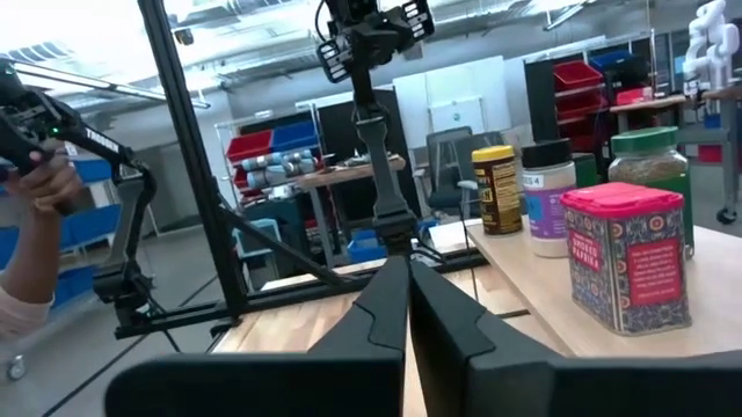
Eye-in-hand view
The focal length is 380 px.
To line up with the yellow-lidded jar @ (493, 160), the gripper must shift right.
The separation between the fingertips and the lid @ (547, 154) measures 28.8 centimeters.
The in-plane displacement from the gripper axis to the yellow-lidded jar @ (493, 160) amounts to 13.2 centimeters to the right and 4.2 centimeters down.
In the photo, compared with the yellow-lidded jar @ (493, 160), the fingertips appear lower.
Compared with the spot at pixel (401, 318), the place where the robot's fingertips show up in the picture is higher.
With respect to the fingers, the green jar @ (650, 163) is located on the right.
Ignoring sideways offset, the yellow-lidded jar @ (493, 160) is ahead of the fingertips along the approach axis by 34.0 centimeters.
